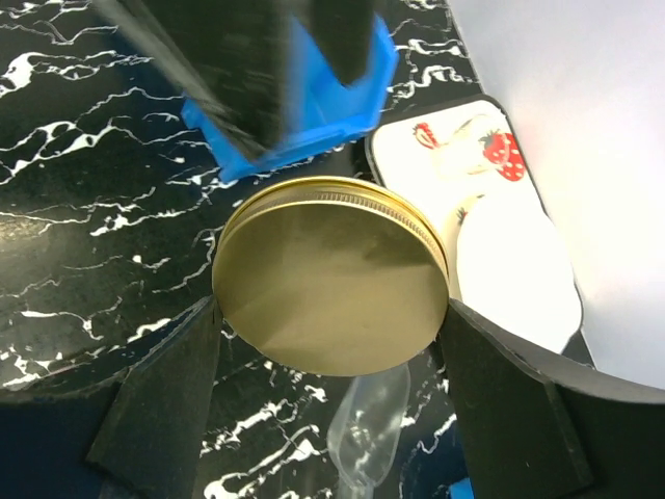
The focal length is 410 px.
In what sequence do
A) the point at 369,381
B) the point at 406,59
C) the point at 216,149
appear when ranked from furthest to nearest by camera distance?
1. the point at 406,59
2. the point at 369,381
3. the point at 216,149

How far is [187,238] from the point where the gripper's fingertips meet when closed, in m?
0.222

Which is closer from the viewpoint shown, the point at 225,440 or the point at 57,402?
the point at 57,402

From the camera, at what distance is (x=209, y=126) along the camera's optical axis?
0.339 m

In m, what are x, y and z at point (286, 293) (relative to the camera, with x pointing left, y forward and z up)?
(0.017, 0.136, -0.013)

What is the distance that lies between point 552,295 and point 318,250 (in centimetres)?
47.8

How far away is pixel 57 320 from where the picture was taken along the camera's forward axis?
0.278 meters

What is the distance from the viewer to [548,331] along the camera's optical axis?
19.37 inches

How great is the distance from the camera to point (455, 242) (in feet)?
1.584

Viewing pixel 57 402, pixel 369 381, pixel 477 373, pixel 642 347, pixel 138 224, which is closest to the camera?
pixel 57 402

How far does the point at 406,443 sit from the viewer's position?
0.406 m

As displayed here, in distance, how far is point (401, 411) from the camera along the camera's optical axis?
1.326ft

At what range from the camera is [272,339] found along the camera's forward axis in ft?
0.487

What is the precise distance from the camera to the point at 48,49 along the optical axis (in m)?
0.306

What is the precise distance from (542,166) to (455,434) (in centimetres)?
37.3

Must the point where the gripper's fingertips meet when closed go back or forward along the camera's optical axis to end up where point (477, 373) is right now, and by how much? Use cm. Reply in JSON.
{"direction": "back", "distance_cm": 4.1}

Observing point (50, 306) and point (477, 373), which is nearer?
point (477, 373)

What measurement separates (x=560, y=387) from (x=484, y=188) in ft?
1.627

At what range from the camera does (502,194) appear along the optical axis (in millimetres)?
487

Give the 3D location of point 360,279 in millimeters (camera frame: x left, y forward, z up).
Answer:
(-7, 130, -8)

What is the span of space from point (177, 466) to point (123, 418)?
0.113 feet

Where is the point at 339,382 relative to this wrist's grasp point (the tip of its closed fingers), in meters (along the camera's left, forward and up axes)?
(-0.004, 0.230, -0.100)

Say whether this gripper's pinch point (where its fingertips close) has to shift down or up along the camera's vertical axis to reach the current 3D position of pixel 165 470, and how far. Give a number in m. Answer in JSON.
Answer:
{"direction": "down", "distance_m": 0.033}

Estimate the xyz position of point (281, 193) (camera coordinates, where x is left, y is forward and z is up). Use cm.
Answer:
(1.7, 12.4, 1.8)

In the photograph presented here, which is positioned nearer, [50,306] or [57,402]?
[57,402]

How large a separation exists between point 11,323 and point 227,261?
0.750 feet

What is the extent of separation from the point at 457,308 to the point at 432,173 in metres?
0.379
